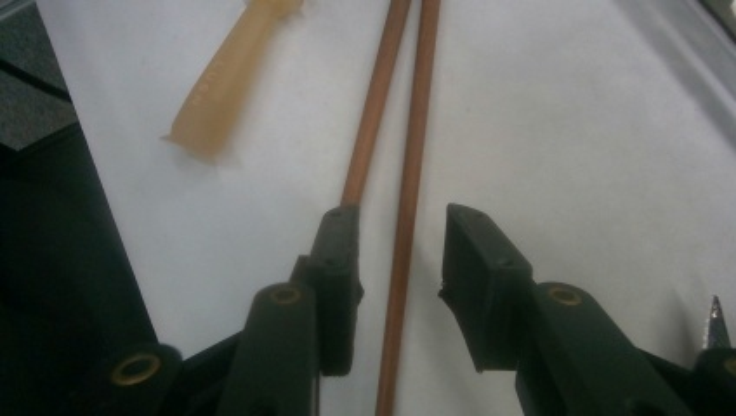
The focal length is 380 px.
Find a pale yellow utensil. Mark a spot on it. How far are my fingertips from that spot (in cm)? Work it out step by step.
Where the fingertips would meet: pixel (397, 229), depth ≈ 11.2 cm
Pale yellow utensil: pixel (228, 82), depth ≈ 14.3 cm
Ahead = object depth - fingertip depth = 14.3 - 11.2 = 3.1 cm
Right of the fingertips ≈ -6.2 cm
Down from the fingertips ≈ -5.4 cm
Distance = sqrt(ahead^2 + right^2 + down^2) = sqrt(3.1^2 + (-6.2)^2 + (-5.4)^2) = 8.8 cm
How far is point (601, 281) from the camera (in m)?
0.131
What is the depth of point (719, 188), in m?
0.132
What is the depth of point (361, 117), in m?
0.147
